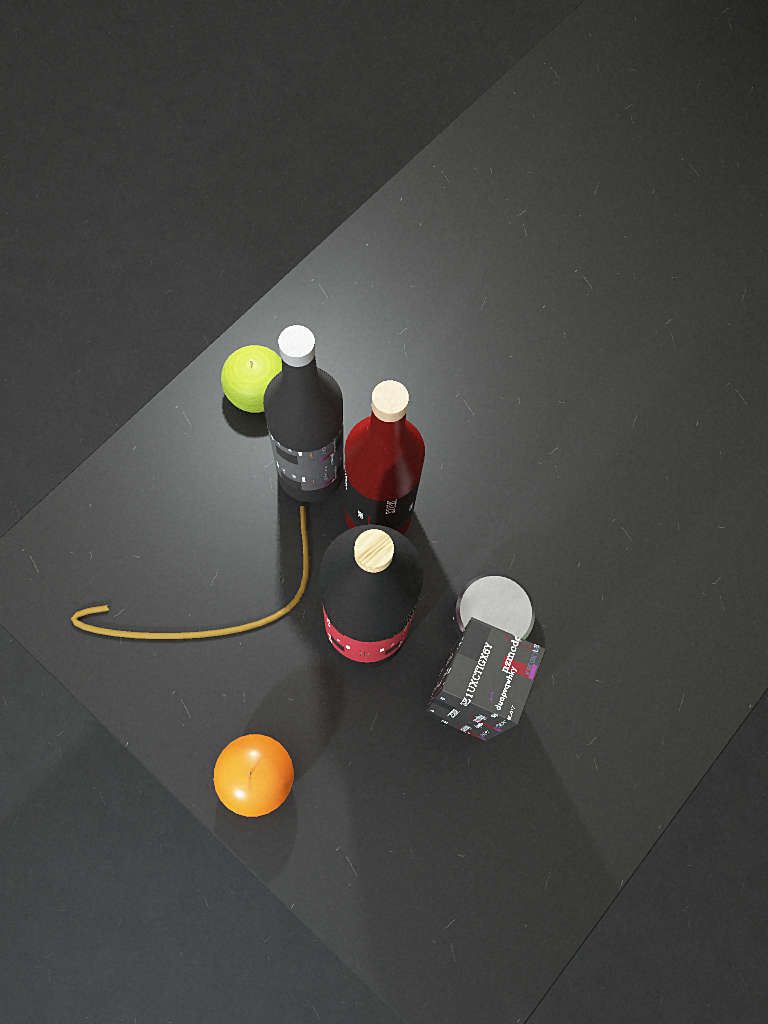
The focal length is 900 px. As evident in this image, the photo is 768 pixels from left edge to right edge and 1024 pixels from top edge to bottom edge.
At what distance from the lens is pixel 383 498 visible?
0.86 meters

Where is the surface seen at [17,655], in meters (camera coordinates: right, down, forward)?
(-0.663, 0.259, 1.624)

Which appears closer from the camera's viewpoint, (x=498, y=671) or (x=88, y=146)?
(x=498, y=671)

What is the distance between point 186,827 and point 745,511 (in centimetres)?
105.9

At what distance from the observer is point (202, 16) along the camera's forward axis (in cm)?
211.1

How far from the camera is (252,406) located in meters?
1.01

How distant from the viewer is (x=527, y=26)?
7.016ft

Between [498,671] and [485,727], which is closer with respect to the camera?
[498,671]

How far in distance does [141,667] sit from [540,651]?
43.4 centimetres

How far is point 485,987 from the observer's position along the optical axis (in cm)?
87.2

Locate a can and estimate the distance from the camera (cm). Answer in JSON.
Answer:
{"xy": [495, 605], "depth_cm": 95.7}

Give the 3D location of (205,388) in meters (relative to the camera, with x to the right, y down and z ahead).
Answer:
(-0.211, -0.146, 1.063)

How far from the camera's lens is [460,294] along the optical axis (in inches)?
43.99

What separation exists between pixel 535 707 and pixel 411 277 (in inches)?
21.37

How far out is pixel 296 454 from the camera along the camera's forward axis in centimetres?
88.9

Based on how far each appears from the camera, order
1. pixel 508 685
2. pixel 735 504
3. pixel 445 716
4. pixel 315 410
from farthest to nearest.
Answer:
pixel 735 504 → pixel 445 716 → pixel 315 410 → pixel 508 685

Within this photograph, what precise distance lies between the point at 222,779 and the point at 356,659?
0.17 metres

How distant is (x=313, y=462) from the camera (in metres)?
0.91
